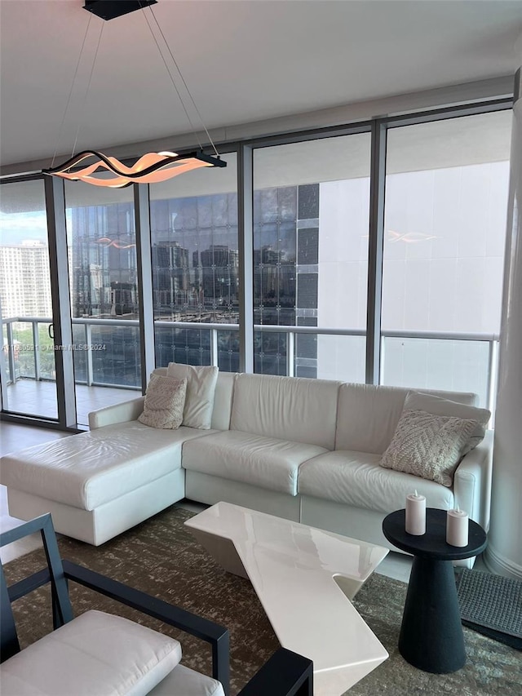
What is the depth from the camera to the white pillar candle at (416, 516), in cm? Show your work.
Opposite edges: (415, 492), (414, 535)
Physical size across the view ≈ 17.2 cm
Apparent size = √((415 − 414)² + (535 − 492)²) = 43 px
Focal length ≈ 510 px
Depth = focal length × physical size / apparent size = 510 × 17.2 / 43 = 204.0 cm
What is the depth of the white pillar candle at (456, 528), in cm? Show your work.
Opposite edges: (457, 509), (457, 547)
Physical size across the view ≈ 14.3 cm
Apparent size = 547 − 509 = 38 px
Depth = focal length × physical size / apparent size = 510 × 14.3 / 38 = 191.9 cm
